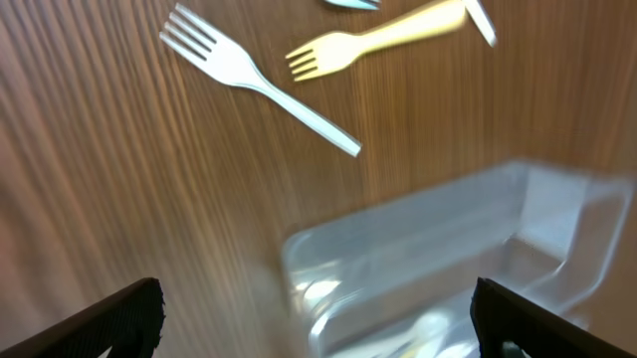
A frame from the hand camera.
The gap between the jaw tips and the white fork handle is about 17.7cm.
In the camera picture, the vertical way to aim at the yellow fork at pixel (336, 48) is up.
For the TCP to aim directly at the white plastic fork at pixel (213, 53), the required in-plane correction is 6.7cm to the left and 5.4cm up.
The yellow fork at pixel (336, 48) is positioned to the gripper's right.
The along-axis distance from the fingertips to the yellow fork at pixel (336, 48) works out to 18.0cm.
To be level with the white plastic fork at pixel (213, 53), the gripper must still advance 15.0cm.
